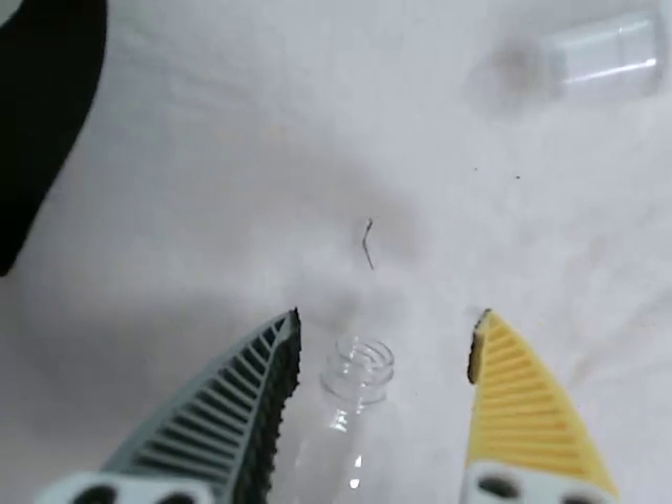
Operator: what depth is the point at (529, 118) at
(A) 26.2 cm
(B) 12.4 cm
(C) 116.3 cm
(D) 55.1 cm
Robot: B
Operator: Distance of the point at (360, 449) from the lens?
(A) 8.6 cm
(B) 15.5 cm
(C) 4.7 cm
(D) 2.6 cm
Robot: B
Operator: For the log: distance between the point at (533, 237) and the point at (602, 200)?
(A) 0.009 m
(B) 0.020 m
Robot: B
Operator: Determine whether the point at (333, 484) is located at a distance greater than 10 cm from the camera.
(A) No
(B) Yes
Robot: B
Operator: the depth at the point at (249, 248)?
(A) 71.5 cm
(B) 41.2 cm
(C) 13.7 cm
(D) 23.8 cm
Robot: C
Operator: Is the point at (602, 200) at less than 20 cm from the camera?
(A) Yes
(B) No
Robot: A
